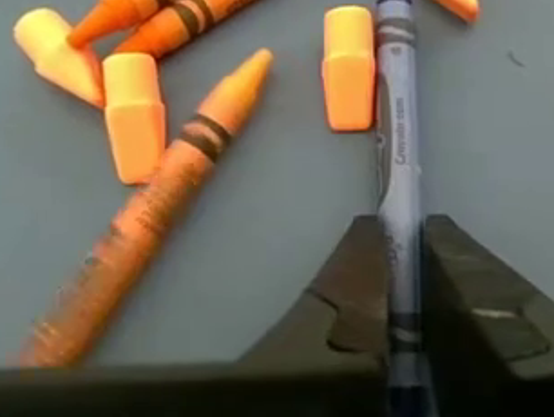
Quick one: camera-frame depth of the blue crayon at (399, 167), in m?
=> 0.112 m.
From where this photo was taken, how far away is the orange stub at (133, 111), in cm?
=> The camera is 11.3 cm from the orange stub at (133, 111).
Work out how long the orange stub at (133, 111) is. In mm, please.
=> It comes to about 25 mm.
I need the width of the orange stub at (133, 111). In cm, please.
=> Maybe 1.1 cm.
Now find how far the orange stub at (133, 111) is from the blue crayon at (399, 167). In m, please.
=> roughly 0.052 m
